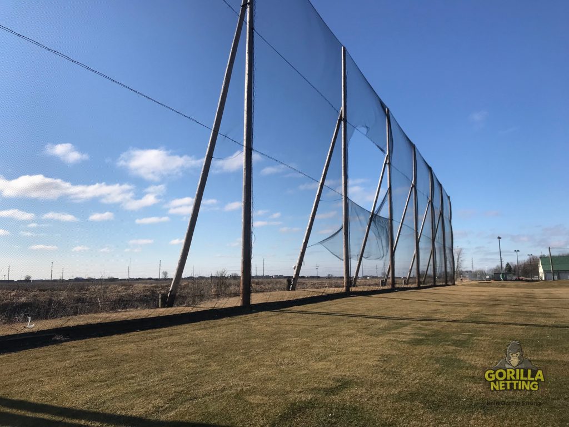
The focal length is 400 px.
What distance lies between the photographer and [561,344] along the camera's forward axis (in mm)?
5246

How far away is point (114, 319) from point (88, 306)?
7.64m

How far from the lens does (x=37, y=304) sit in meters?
20.3

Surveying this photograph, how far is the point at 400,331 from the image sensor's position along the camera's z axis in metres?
6.42

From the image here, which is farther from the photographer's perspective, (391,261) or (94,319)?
(391,261)

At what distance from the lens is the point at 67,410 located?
9.30 ft

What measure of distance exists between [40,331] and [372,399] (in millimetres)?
4526

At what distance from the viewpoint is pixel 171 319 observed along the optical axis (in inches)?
278

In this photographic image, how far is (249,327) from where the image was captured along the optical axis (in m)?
6.74

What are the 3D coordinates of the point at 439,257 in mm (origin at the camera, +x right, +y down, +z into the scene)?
(15418, 4385, 39250)

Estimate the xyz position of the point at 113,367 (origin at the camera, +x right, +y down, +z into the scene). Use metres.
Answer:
(-1.72, 1.56, 3.99)

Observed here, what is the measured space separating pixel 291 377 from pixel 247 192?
6.41 metres

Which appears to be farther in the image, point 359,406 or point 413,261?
point 413,261

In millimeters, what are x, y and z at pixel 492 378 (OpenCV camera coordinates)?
(1865, 1476, 3543)

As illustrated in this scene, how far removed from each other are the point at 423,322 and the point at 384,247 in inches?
591

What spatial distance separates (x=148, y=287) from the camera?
40000mm

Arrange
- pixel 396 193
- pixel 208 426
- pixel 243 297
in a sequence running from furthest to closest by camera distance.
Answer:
pixel 396 193, pixel 243 297, pixel 208 426

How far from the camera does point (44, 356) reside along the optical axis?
14.7 ft

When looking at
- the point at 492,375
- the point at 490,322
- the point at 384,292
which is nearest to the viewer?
the point at 492,375

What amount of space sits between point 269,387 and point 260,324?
3802 mm

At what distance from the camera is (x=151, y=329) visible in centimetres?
646

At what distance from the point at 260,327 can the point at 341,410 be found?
3989mm
